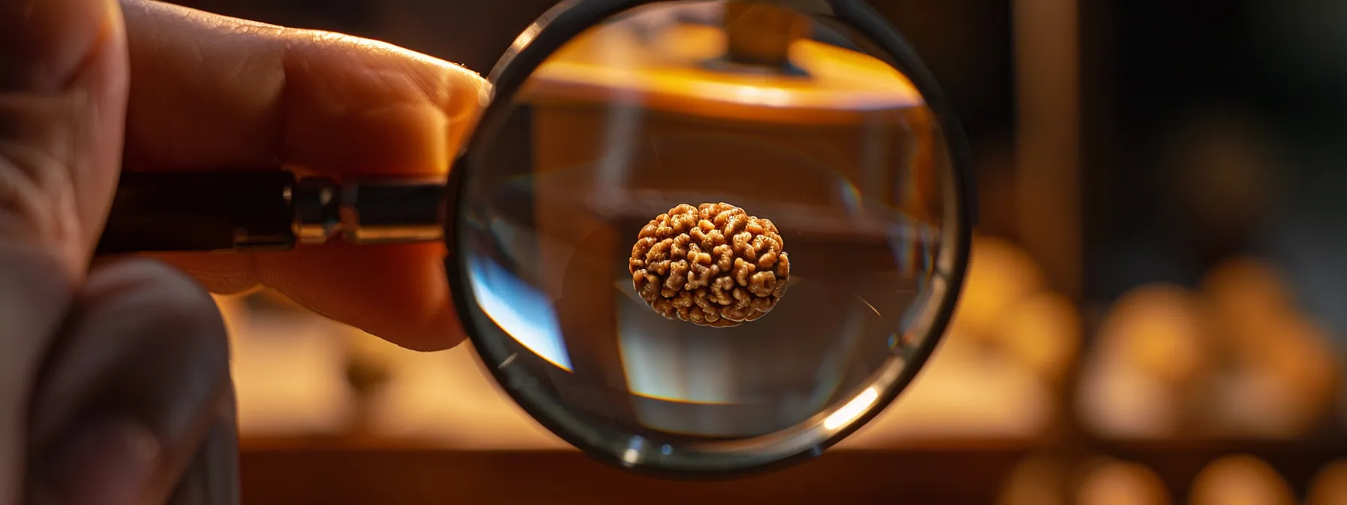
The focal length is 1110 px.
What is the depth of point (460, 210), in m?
0.11
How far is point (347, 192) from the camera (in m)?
0.12
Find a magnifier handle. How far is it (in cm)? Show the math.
Location: (265, 212)
Edges: (110, 214), (440, 209)
Size in pixels = √((440 − 110)² + (214 − 209)²) = 330 px
Physical size ≈ 3.5 cm
Depth = focal length × physical size / size in pixels = 1110 × 3.5 / 330 = 11.8 cm
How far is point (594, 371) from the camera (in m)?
0.12
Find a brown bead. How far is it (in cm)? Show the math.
Location: (710, 264)
Edges: (631, 258), (790, 271)
Size in pixels = √((790 − 631)² + (271 − 258)²) = 160 px
Physical size ≈ 1.7 cm
Depth = focal length × physical size / size in pixels = 1110 × 1.7 / 160 = 11.8 cm
